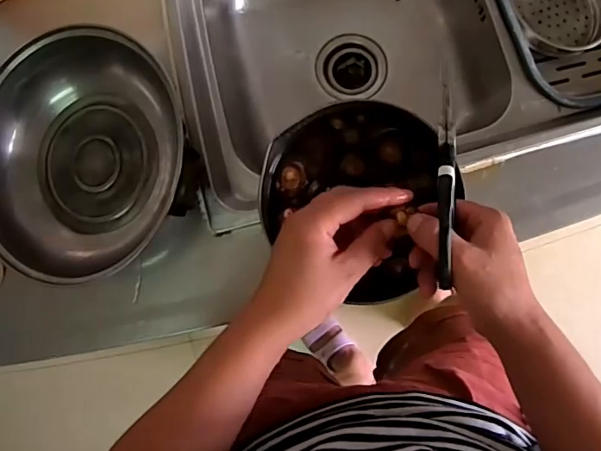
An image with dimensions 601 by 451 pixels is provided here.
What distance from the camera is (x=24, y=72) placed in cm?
54.6

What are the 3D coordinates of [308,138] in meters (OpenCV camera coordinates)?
(0.007, -0.089, 0.536)

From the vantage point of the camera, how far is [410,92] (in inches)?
30.34

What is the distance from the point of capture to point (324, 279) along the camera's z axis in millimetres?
370

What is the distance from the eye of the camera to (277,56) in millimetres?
770

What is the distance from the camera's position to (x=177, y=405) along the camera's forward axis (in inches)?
14.06

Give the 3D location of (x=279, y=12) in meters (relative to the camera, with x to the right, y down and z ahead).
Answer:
(-0.036, -0.326, 0.773)

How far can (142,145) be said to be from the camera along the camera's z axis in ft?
1.901

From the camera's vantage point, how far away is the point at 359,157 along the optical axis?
53.8 cm

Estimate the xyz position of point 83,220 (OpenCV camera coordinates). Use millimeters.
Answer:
(-249, -1, 574)

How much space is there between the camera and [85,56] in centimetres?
54.7

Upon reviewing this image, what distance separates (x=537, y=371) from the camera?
340 millimetres
